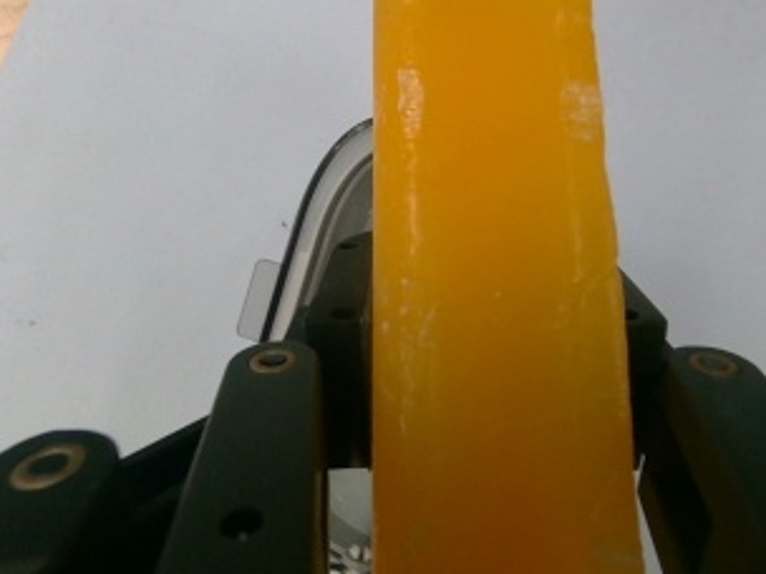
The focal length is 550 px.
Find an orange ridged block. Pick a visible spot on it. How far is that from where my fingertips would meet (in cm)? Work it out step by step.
Where the fingertips would meet: pixel (450, 268), depth ≈ 10.8 cm
Orange ridged block: pixel (505, 512), depth ≈ 6.9 cm
Forward = object depth − fingertip depth = 6.9 − 10.8 = -3.9 cm
Right of the fingertips ≈ 0.5 cm
Down from the fingertips ≈ 3.2 cm
Straight-line distance = √(forward² + right² + down²) = √((-3.9)² + 0.5² + 3.2²) = 5.1 cm
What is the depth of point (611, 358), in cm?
7.3
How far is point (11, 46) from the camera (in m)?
0.221
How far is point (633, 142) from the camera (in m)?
0.202
